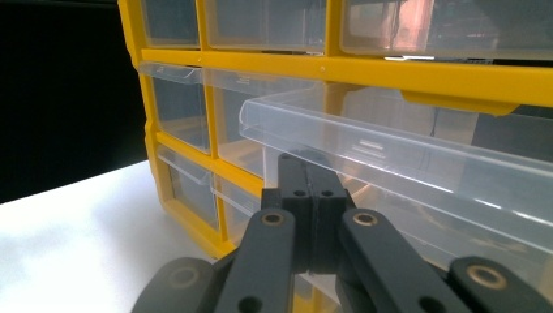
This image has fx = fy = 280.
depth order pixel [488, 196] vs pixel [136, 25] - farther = pixel [136, 25]
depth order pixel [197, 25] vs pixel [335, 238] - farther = pixel [197, 25]
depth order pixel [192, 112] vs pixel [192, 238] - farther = pixel [192, 238]
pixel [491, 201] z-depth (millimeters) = 69
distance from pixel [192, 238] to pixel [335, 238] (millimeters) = 295
